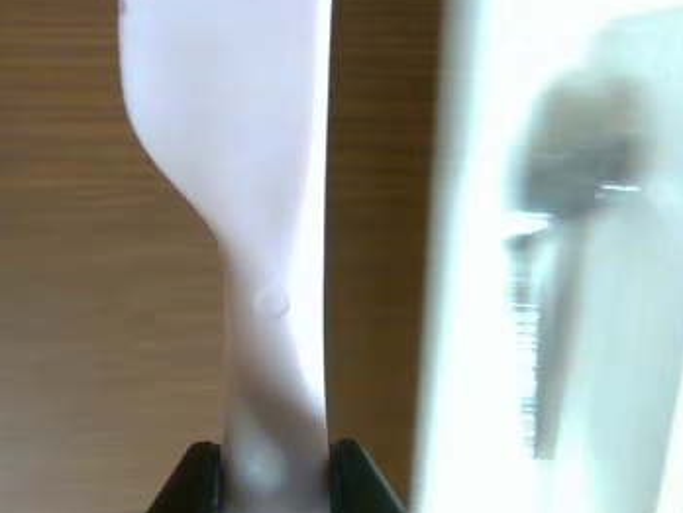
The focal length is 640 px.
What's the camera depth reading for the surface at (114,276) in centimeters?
Approximately 22.3 centimeters
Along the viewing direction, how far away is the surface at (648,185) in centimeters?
Approximately 24.9 centimeters
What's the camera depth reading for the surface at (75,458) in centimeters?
Approximately 24.1 centimeters
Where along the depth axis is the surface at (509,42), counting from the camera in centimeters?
Approximately 22.5 centimeters
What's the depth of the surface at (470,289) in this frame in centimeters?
Approximately 24.9 centimeters
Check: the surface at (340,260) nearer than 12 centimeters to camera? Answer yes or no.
No
